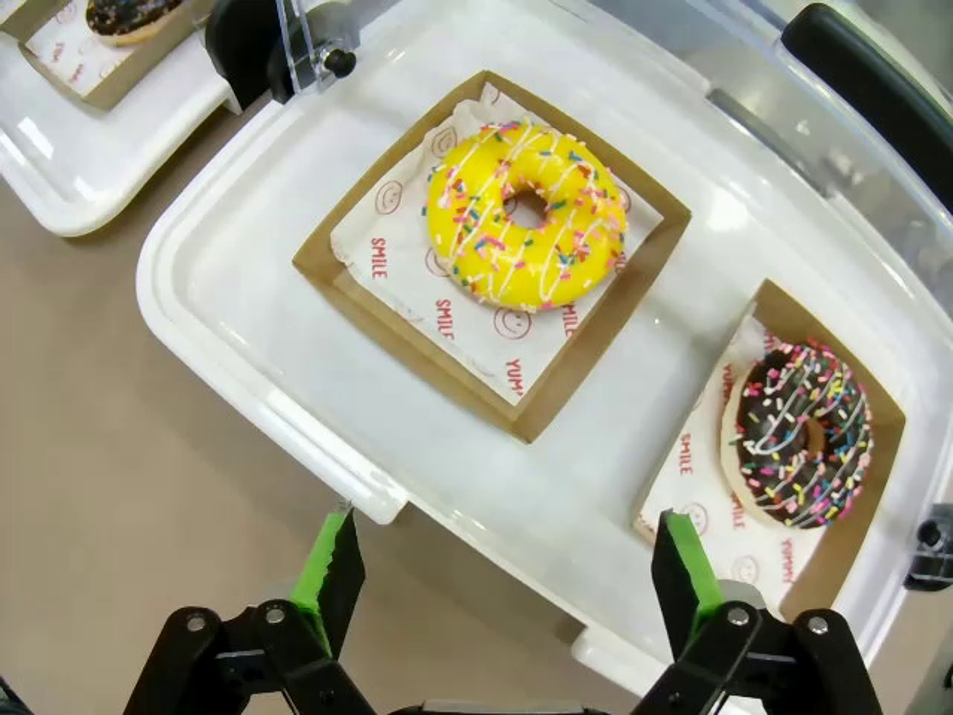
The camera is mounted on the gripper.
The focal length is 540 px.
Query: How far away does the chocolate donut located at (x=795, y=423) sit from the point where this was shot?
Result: 8.7 inches.
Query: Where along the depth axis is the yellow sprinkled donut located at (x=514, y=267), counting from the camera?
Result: 8.9 inches.
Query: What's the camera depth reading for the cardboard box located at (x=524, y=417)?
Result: 9.4 inches.
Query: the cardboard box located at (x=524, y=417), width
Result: 5.3 inches.
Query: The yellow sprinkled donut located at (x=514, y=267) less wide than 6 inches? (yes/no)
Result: Yes.
